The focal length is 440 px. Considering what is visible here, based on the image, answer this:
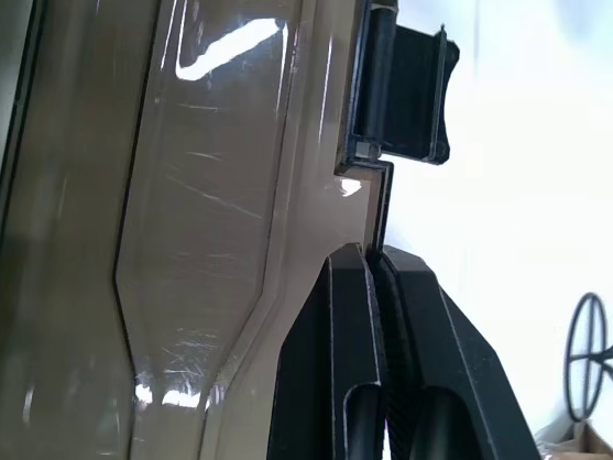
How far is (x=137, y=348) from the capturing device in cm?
12.5

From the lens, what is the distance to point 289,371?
0.062 metres

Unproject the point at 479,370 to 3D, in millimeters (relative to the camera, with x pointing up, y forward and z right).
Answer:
(-20, 62, 24)

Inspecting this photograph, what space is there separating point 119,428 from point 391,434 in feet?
0.309

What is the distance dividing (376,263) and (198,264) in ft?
0.217

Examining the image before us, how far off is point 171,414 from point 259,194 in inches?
2.80

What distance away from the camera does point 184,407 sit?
0.423ft

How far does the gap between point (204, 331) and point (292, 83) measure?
8.5cm

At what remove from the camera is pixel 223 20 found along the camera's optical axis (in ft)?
0.441

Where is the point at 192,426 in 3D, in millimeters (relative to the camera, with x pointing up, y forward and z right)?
(-59, 130, -35)

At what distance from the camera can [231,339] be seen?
13.4cm

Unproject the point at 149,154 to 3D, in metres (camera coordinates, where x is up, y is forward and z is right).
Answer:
(0.021, 0.122, -0.044)

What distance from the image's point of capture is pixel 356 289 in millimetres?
72

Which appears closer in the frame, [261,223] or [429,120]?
[429,120]

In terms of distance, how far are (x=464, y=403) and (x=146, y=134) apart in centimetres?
10.5

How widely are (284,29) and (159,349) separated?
0.109 meters

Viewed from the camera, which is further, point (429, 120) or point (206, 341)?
point (206, 341)

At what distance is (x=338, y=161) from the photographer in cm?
10.1

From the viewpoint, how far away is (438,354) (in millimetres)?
62

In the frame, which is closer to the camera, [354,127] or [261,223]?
[354,127]

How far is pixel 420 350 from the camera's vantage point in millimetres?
62
